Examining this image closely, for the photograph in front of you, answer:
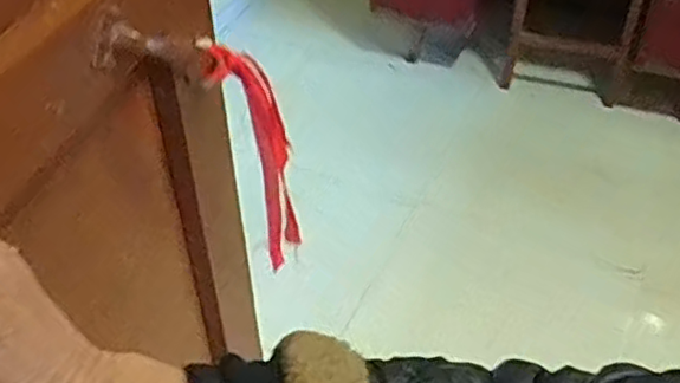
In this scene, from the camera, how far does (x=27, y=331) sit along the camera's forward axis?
11.01 inches

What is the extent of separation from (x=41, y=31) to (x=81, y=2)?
0.03m

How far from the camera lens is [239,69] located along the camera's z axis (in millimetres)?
509

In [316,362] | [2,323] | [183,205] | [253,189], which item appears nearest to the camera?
[2,323]

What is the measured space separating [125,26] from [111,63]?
22 mm

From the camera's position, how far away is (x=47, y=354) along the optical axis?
28.3 centimetres

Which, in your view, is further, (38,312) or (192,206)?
(192,206)

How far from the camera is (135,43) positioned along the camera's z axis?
1.379 feet

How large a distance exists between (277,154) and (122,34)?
0.17 m

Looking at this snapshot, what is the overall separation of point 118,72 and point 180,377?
0.20 metres

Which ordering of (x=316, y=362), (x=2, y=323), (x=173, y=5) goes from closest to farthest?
(x=2, y=323), (x=316, y=362), (x=173, y=5)

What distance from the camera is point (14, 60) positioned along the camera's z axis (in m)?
0.39

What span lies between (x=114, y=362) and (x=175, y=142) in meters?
0.25

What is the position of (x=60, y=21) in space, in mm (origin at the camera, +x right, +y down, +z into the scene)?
(-144, -88, 386)

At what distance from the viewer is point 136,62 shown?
0.43 m

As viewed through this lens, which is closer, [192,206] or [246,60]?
[246,60]

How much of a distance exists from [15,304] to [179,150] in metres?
0.27

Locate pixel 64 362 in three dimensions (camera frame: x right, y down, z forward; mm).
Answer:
(-106, 66, 289)

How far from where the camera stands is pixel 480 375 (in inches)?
13.03

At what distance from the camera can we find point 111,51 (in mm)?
419

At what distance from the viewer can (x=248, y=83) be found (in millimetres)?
519

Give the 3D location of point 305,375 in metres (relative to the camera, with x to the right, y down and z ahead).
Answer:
(-0.014, 0.074, 0.305)
